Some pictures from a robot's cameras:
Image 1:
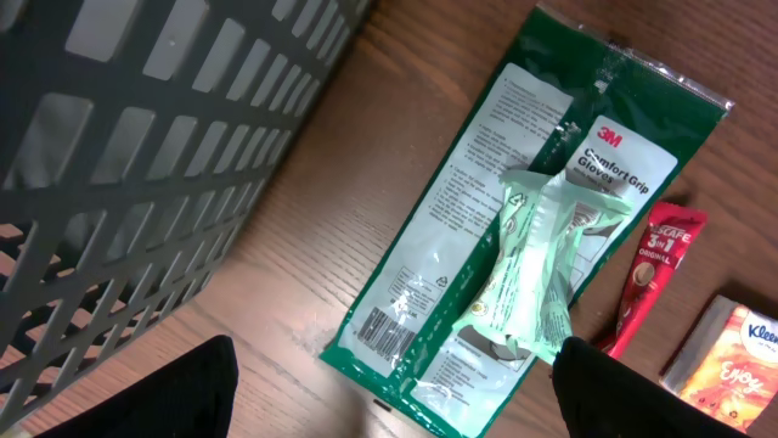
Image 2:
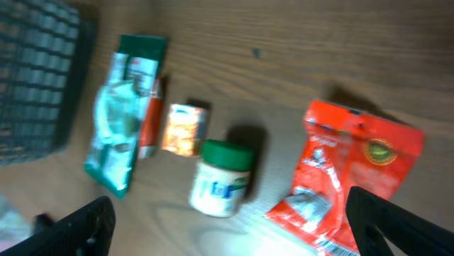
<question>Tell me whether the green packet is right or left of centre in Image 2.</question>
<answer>left</answer>
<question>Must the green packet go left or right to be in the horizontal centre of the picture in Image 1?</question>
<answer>left</answer>
